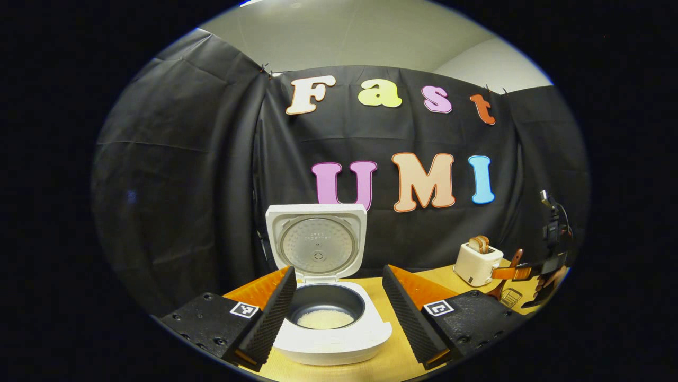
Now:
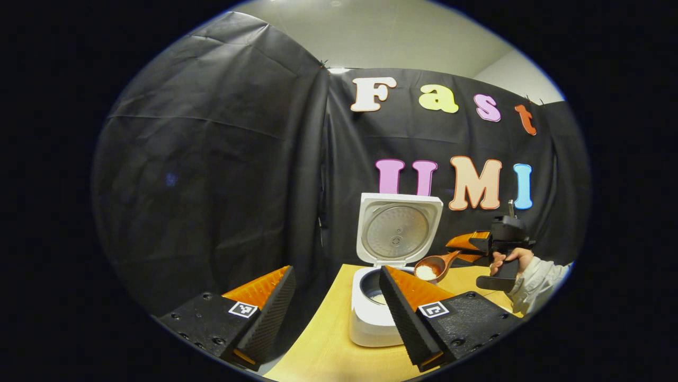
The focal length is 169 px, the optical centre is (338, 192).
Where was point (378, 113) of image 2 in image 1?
[314, 115]
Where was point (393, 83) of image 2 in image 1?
[332, 81]
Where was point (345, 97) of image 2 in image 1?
[282, 100]
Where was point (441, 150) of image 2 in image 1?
[382, 148]
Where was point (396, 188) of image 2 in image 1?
[334, 193]
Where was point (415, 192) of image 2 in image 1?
[353, 196]
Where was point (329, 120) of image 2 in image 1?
[262, 126]
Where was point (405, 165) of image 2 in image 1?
[342, 167]
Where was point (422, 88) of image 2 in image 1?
[363, 84]
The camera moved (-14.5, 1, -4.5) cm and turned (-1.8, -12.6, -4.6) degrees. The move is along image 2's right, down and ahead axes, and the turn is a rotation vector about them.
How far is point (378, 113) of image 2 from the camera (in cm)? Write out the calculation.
Same point in image 1: (314, 115)
Lens distortion: too large to triangulate
Depth by eye ≈ 84.5 cm
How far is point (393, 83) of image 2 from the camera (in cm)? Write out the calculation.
Same point in image 1: (332, 81)
Lens distortion: too large to triangulate
Depth by eye ≈ 81.2 cm
